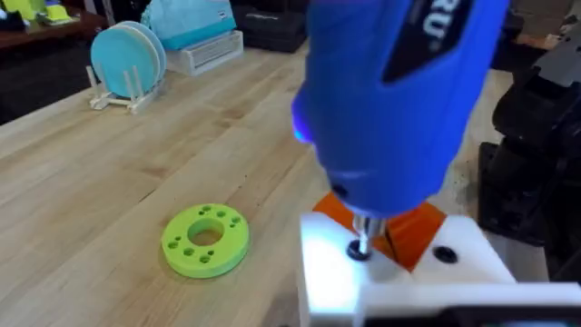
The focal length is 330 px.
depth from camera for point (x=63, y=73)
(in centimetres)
Approximately 272.4 cm.
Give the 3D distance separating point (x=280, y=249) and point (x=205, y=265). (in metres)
0.081 m or so.
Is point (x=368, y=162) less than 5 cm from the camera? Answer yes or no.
no
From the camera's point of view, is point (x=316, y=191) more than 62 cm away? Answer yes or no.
no
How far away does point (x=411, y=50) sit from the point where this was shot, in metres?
Roughly 0.065 m from the viewpoint.
